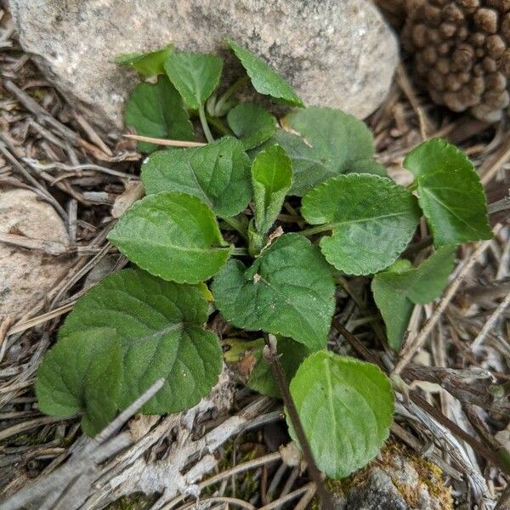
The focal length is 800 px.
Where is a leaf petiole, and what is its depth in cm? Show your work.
Pixel: (230, 92)
Edges: (214, 110), (247, 76)
Span in pixels = √((247 - 214)² + (110 - 76)²) = 47 px
Real span ≈ 1.4 cm
Depth = focal length × real span / span in pixels = 800 × 1.4 / 47 = 23.8 cm
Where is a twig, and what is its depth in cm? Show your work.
Pixel: (440, 306)
Edges: (394, 372), (498, 224)
Span in pixels = √((498 - 394)² + (372 - 224)²) = 181 px
Real span ≈ 5.2 cm
Depth = focal length × real span / span in pixels = 800 × 5.2 / 181 = 23.0 cm
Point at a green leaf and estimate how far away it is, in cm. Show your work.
Pixel: (153, 337)
Edges: (100, 283), (207, 392)
Span in pixels = √((207 - 100)² + (392 - 283)²) = 153 px
Real span ≈ 4.0 cm
Depth = focal length × real span / span in pixels = 800 × 4.0 / 153 = 20.9 cm
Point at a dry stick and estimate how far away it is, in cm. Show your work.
Pixel: (422, 400)
Edges: (333, 324), (505, 472)
Span in pixels = √((505 - 333)² + (472 - 324)²) = 227 px
Real span ≈ 6.0 cm
Depth = focal length × real span / span in pixels = 800 × 6.0 / 227 = 21.1 cm
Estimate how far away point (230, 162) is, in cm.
21.6
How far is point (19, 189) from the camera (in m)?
0.220
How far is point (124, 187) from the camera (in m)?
0.230
